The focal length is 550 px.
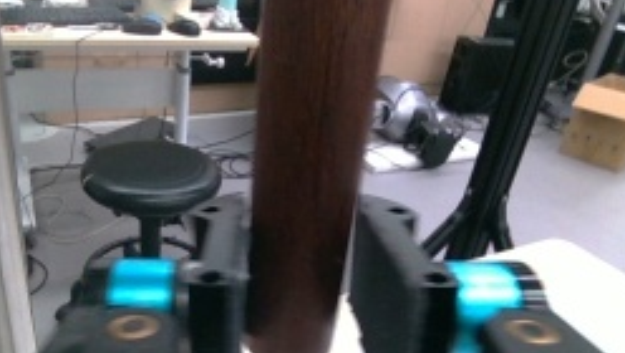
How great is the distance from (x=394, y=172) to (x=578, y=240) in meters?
0.753

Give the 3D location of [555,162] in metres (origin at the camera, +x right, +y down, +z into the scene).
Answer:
(1.197, -0.062, 2.893)

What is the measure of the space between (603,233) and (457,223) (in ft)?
3.363

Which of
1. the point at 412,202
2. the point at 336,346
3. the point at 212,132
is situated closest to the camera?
the point at 336,346

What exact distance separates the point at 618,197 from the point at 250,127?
5.579 ft

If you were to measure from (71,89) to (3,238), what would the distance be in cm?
189.4

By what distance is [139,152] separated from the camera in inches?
49.99

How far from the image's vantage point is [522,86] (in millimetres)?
1398

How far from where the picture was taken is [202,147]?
242.9cm

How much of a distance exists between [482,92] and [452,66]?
0.755ft

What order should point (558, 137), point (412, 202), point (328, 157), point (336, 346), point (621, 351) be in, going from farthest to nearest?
point (558, 137) > point (412, 202) > point (621, 351) > point (336, 346) > point (328, 157)

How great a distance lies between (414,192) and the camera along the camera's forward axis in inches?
91.72

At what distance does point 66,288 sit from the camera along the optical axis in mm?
1474

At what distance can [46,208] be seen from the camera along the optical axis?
182.6 centimetres

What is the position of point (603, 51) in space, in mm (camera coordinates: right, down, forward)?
(1656, -709, 3416)

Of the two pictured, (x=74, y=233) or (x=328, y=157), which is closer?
(x=328, y=157)

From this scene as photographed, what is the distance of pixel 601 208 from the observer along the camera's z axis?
2.475 m

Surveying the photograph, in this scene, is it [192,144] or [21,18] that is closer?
[21,18]

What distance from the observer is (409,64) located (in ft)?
10.667

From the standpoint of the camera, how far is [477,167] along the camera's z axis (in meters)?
1.513

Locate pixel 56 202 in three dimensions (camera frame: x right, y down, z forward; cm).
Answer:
(-91.9, 9.3, 186.9)

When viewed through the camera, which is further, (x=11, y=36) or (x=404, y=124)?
(x=404, y=124)

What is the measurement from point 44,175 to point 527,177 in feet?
6.990
